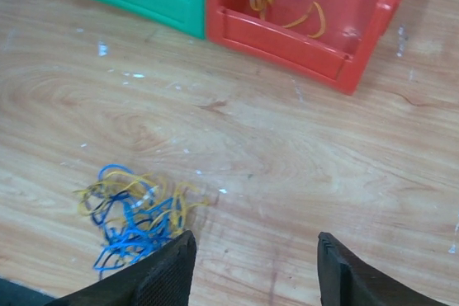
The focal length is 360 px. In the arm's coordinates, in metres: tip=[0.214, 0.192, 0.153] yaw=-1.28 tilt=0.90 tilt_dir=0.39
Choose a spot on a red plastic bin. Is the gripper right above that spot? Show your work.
Red plastic bin: pixel (329, 57)
Spot straight below the gripper: (287, 223)
Gap right in the picture ≈ 0.034 m
Gap up in the picture ≈ 0.117 m
Picture right, in the arm's axes = (cos(yaw), sin(yaw)) = (cos(-1.28), sin(-1.28)) = (0.287, -0.958)
Picture up, in the arm's axes = (-sin(yaw), cos(yaw)) = (0.958, 0.287)
Move = gap right × picture right + gap up × picture up = 0.034 × (0.287, -0.958) + 0.117 × (0.958, 0.287) = (0.122, 0.001) m
Target = tip + move = (0.214, 0.192) + (0.122, 0.001) = (0.336, 0.193) m
Length of the move = √(0.122² + 0.001²) = 0.122 m
Lined up (within 0.02 m)? 0.122 ≥ 0.02, so no
